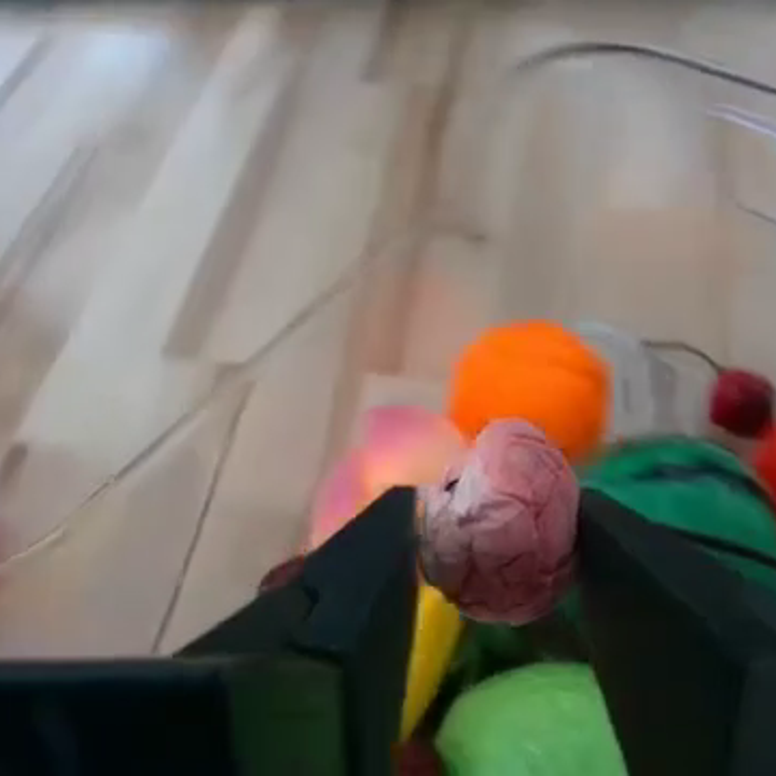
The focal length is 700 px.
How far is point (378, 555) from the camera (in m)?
0.080
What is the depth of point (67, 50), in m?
0.428
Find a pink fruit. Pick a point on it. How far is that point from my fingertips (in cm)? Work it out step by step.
Where the fingertips would meet: pixel (494, 517), depth ≈ 11.0 cm
Pink fruit: pixel (499, 516), depth ≈ 9.2 cm
Ahead = object depth - fingertip depth = 9.2 - 11.0 = -1.8 cm
Right of the fingertips ≈ -0.1 cm
Down from the fingertips ≈ -0.3 cm
Total distance = √(ahead² + right² + down²) = √((-1.8)² + (-0.1)² + (-0.3)²) = 1.8 cm
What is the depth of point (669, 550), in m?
0.081
